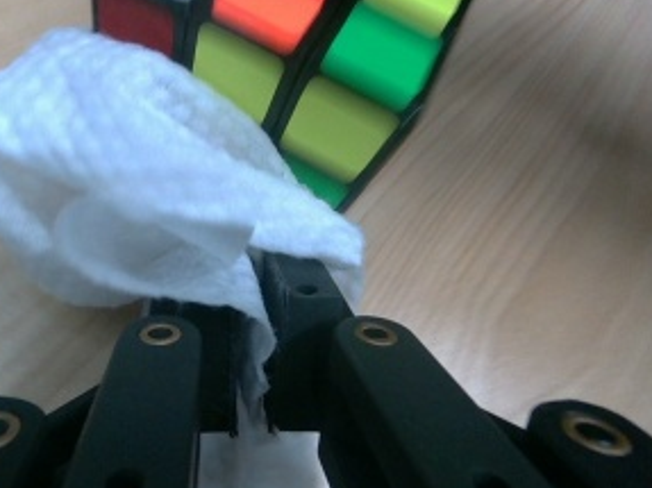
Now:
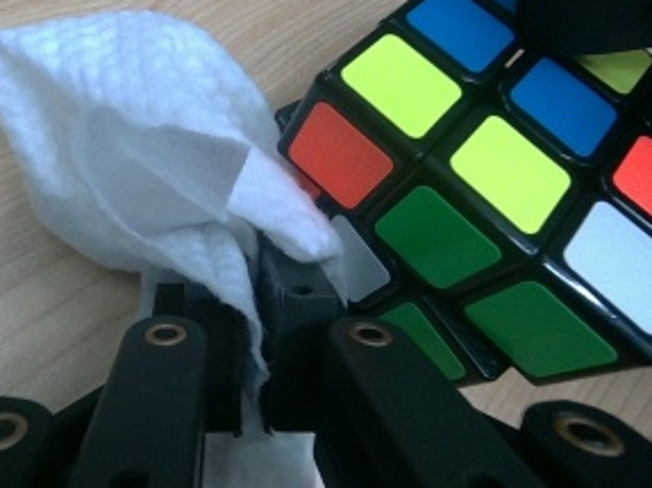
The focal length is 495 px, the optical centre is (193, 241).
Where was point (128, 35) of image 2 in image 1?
moved
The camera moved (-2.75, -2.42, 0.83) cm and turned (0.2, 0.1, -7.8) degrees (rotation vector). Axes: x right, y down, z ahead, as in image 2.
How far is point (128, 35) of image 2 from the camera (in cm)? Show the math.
Same point in image 1: it moved, so can't triangulate
Depth by eye ≈ 7.9 cm
